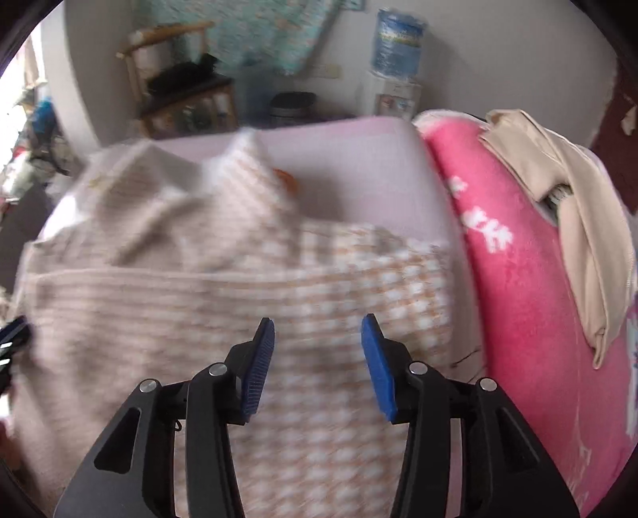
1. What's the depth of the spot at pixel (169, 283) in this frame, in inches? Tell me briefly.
Looks like 6 in.
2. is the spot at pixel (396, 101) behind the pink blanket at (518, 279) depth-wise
yes
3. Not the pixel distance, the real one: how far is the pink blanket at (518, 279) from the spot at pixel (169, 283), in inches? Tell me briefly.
Around 10 in, point to point.
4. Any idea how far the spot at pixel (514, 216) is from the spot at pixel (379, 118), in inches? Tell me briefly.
About 8 in, straight-line.
